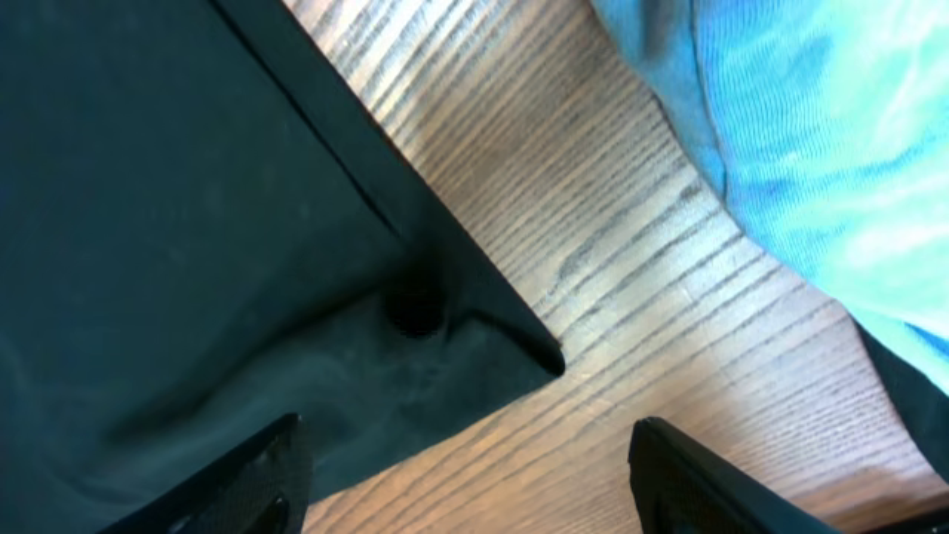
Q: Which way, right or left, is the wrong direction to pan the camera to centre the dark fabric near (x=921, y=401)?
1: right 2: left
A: 2
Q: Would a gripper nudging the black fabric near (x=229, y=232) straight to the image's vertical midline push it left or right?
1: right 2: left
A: 1
